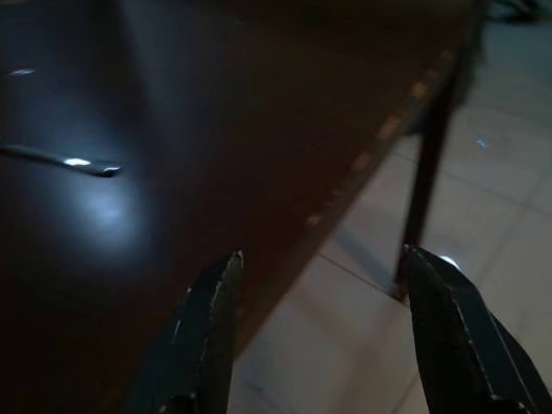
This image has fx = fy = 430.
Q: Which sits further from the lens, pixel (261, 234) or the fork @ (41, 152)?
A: fork @ (41, 152)
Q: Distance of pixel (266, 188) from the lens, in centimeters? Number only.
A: 26.9
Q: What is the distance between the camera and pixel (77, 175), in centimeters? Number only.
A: 28.9
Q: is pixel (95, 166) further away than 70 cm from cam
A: no
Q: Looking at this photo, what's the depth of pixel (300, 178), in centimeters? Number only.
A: 27.4
